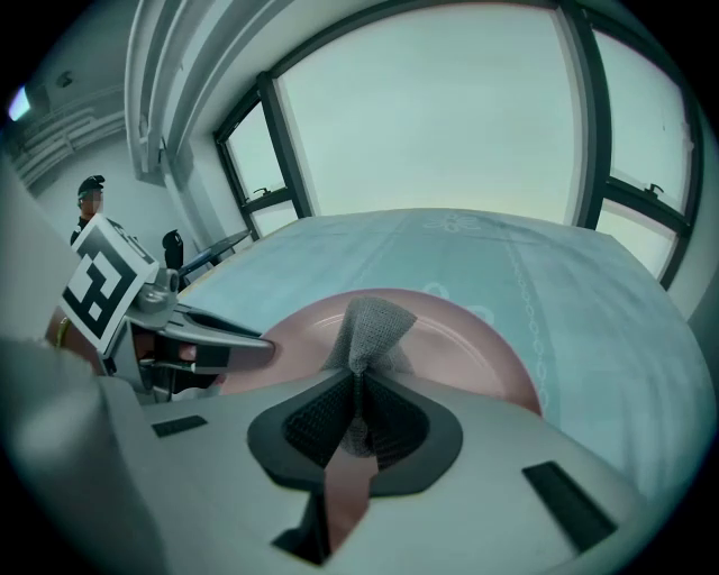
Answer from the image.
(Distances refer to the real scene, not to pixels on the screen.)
line length pixel (387, 199) to pixel (362, 191): 16.5cm.
measured distance pixel (501, 218) to pixel (456, 236): 21.2cm.
pixel (449, 175) depth: 67.4cm.
pixel (501, 218) camera distance: 38.4cm.
closer one (pixel (372, 169), pixel (456, 236)): Pixel (456, 236).
